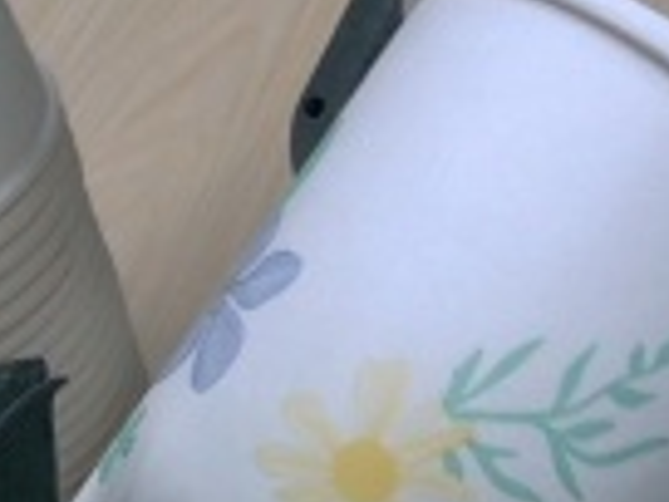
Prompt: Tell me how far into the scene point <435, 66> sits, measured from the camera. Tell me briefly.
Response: Point <435, 66> sits 3.6 inches from the camera.

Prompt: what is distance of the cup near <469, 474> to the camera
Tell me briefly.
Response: The distance from the camera to the cup near <469, 474> is 3.2 inches.

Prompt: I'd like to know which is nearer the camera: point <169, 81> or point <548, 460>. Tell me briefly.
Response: Looking at point <169, 81> and point <548, 460>, the camera sits closer to point <548, 460>.

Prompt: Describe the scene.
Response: A white paper-cup-like object printed with yellow and bluish-purple flowers and green leaves fills much of the view. A ribbed, grey-beige cylindrical object stands at the left, and a light wood-grain surface lies behind them. Dark gripper-like parts show at the top and the lower left.

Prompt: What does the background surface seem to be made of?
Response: It looks like light wood or a wood-grain laminate.

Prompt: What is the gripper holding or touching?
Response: It appears to be holding or touching the white, flower-printed cup, though the contact isn't fully clear.

